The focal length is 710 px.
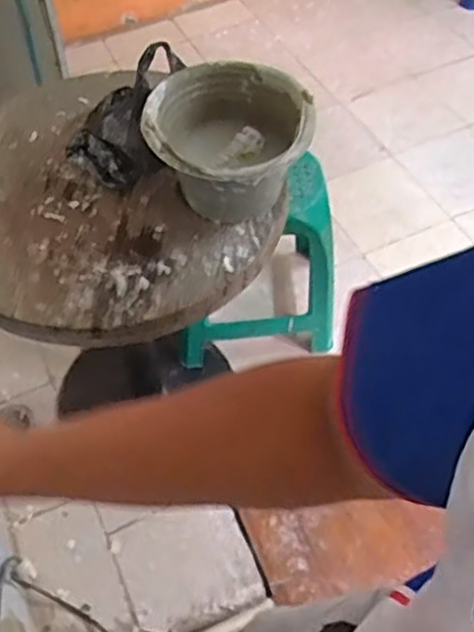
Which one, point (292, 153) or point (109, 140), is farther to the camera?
point (109, 140)

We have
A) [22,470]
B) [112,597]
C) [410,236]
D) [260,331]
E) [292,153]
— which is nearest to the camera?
[22,470]

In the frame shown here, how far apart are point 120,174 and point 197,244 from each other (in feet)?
0.63

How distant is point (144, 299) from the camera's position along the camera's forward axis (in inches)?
40.53

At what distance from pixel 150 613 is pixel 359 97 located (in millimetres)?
1743

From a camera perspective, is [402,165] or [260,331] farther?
[402,165]

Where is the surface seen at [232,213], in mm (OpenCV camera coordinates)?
(-8, -162, 1115)

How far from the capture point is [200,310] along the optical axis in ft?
3.34

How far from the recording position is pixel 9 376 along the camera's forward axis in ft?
5.91

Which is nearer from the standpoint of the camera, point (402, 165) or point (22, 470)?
point (22, 470)

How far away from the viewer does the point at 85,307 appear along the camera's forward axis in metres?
1.02

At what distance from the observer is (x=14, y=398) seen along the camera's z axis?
5.865 feet

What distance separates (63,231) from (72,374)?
0.72 metres

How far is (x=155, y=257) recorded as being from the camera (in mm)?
1075

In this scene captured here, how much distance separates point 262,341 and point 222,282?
79.1 cm

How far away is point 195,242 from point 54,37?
1092mm

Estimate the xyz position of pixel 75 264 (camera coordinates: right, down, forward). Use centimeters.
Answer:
(-24.3, -7.9, 106.1)

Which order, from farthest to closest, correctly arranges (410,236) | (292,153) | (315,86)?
(315,86) → (410,236) → (292,153)

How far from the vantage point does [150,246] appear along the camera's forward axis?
42.91 inches

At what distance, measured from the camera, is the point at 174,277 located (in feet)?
3.43

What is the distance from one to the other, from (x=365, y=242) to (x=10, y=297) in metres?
1.33

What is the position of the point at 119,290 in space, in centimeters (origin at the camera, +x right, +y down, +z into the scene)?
(-17.2, -4.0, 103.9)

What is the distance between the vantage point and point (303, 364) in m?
0.48
